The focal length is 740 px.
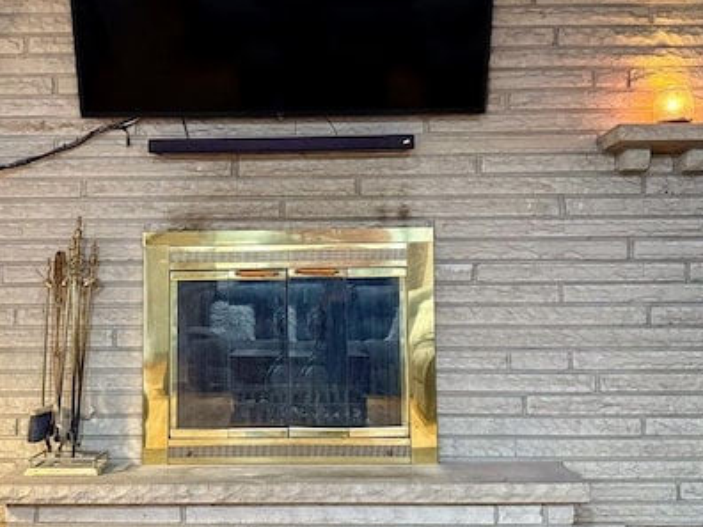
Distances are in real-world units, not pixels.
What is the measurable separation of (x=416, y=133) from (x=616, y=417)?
1.21 metres

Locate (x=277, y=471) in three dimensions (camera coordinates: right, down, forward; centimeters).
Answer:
(-25, 69, 248)

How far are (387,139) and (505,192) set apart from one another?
47cm

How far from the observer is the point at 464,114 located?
267 cm

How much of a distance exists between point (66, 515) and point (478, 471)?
1336 mm

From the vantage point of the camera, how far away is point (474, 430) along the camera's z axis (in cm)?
267

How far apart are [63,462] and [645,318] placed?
2.05 metres

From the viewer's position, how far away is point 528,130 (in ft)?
8.90

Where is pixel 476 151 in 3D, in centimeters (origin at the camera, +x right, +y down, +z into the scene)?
(44, -40, 270)

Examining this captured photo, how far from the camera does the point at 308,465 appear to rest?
2.56 meters

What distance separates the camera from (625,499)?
106 inches

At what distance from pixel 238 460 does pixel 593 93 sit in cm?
180

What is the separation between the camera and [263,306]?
8.65ft

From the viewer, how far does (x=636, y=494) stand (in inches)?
106

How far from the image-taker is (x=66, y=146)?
8.49 feet

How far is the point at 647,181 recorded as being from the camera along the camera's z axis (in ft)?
8.99

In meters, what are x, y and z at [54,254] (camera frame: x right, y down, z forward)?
(-1.07, -0.03, 2.57)

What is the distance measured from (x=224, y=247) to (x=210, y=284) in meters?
0.14
